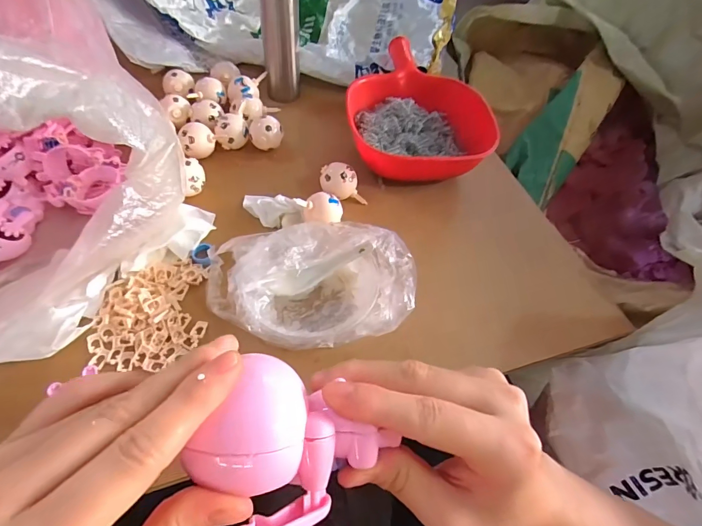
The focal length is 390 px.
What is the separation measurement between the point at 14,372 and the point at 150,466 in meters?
0.374

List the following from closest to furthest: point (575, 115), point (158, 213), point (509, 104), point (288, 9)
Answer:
point (158, 213)
point (288, 9)
point (575, 115)
point (509, 104)

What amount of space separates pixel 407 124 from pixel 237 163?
0.260 m

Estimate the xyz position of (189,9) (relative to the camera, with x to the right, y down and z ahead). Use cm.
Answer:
(-29.5, -46.2, 70.3)

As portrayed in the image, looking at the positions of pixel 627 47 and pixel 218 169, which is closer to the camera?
pixel 218 169

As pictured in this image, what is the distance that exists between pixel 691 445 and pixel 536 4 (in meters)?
0.750

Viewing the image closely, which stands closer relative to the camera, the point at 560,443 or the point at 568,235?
the point at 560,443

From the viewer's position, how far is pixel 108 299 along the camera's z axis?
1.371 ft

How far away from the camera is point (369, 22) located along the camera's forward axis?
0.799 m

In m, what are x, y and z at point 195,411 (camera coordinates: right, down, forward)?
(-0.054, 0.052, 0.134)

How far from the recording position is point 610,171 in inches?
31.76

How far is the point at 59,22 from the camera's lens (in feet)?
1.310

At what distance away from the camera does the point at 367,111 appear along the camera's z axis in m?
0.586

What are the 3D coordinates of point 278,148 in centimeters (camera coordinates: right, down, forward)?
(-11.1, -17.6, 58.9)

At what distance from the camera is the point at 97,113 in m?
0.346

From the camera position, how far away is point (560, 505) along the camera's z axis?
0.668 feet

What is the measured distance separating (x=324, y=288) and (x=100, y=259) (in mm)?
235

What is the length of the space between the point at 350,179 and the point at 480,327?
9.83 inches

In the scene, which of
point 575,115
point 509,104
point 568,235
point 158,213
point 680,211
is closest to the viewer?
point 158,213

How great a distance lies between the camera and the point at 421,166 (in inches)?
20.66

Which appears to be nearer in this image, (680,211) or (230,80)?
(680,211)

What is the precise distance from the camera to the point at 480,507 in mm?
168

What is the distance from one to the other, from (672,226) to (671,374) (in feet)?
0.723
